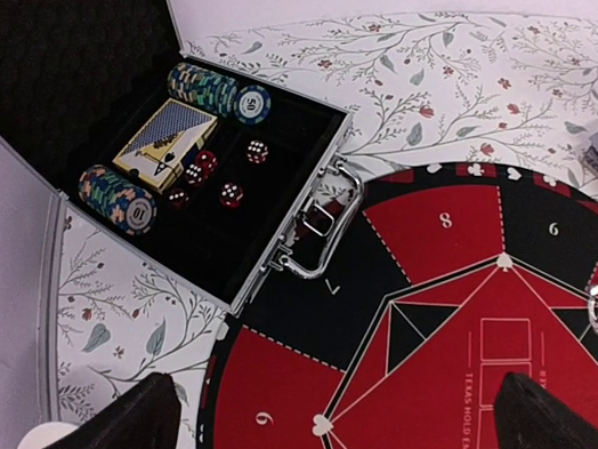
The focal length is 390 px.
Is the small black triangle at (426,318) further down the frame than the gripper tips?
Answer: No.
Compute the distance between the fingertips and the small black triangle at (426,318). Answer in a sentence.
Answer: The straight-line distance between the gripper tips and the small black triangle at (426,318) is 217 millimeters.
